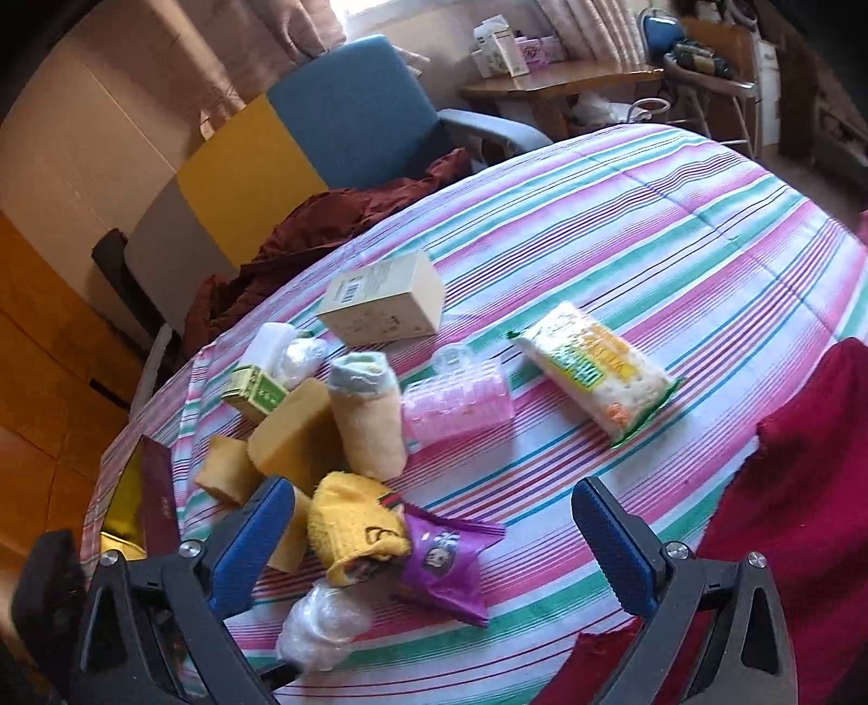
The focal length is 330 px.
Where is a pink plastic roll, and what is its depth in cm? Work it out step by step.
Location: (459, 402)
Opposite edges: (403, 406), (506, 375)
Apparent span = √((506 − 403)² + (406 − 375)²) = 108 px
Real span ≈ 6.3 cm
Depth = focal length × real span ÷ apparent span = 330 × 6.3 ÷ 108 = 19.2 cm
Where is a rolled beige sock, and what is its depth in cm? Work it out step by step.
Location: (367, 418)
Opposite edges: (356, 352), (384, 481)
Apparent span = √((384 − 356)² + (481 − 352)²) = 132 px
Real span ≈ 7.9 cm
Depth = focal length × real span ÷ apparent span = 330 × 7.9 ÷ 132 = 19.8 cm
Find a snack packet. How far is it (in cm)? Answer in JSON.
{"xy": [594, 366], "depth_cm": 17.4}
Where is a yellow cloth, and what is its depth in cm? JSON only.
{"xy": [353, 526], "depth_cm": 14.8}
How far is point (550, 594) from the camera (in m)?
0.137
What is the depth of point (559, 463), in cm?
17.4
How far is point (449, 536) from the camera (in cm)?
15.0
